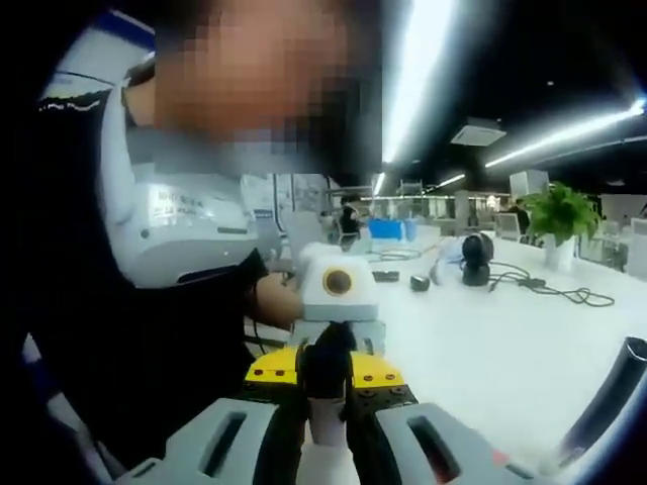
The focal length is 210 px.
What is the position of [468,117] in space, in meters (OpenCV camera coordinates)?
(2.191, -2.110, 2.456)

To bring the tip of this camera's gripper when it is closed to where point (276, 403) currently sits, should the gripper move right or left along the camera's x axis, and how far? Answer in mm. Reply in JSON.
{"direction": "left", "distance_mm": 30}

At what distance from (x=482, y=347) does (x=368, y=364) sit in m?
0.273

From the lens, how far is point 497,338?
24.4cm

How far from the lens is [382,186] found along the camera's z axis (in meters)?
5.300

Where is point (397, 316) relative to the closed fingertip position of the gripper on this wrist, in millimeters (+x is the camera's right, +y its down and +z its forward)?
(114, 76, 258)

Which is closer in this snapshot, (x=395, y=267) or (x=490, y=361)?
(x=490, y=361)

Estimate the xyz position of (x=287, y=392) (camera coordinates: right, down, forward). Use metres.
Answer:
(-0.016, 0.053, 0.065)

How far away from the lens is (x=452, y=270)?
670mm

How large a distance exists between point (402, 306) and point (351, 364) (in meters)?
0.372

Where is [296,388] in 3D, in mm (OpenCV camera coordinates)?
(-14, 53, 68)

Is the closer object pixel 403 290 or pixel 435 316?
pixel 435 316

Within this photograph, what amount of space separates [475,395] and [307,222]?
1514mm

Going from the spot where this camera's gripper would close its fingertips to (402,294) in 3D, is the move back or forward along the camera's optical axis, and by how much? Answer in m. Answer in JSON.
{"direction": "forward", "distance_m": 0.367}

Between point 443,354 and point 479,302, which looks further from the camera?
point 479,302

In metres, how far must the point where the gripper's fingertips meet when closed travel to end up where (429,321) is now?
0.285

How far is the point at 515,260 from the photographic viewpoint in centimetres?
68.2

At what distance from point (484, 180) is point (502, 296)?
15.733ft

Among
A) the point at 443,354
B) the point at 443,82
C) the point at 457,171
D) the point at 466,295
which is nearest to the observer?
the point at 443,354

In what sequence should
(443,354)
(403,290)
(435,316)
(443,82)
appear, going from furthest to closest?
1. (443,82)
2. (403,290)
3. (435,316)
4. (443,354)

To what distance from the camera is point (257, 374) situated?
75mm

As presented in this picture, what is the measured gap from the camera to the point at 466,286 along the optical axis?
49.8 centimetres

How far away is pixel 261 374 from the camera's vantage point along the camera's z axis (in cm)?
7.5

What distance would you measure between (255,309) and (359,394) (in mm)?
347

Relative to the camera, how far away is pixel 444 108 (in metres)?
2.399

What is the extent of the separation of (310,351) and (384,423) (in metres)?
0.061

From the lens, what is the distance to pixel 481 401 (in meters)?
0.142
